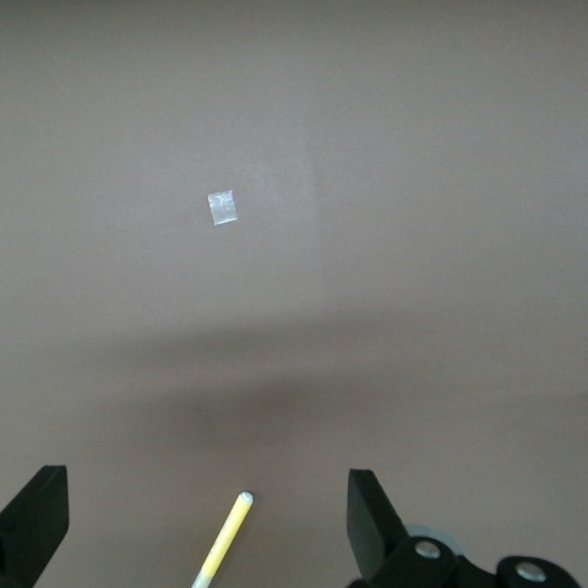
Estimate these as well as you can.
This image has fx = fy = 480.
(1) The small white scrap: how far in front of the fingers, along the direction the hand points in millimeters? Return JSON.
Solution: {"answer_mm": 316}
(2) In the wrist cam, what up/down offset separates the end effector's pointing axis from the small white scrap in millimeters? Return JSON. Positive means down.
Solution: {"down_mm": -124}
